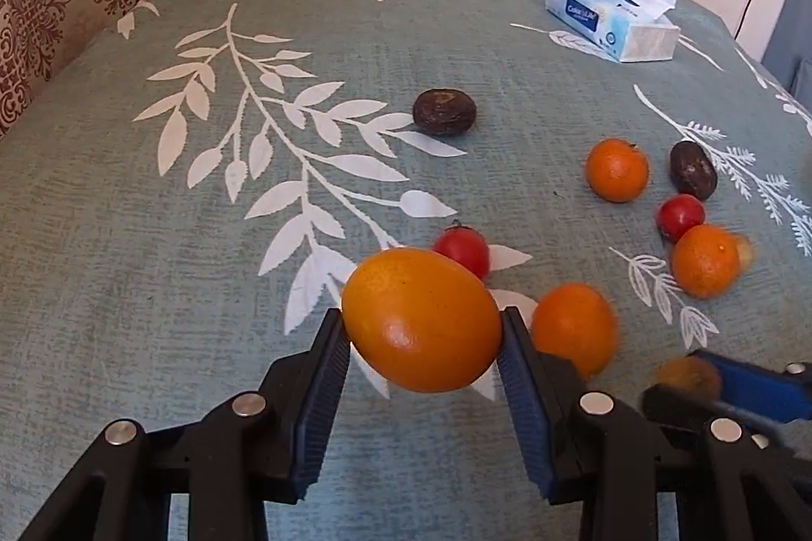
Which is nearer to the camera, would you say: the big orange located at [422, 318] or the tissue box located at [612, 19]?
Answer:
the big orange
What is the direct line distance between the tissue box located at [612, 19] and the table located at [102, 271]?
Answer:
43.2 cm
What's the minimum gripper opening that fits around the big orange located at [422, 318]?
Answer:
4.3 cm
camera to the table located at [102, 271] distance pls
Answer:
17.0 cm
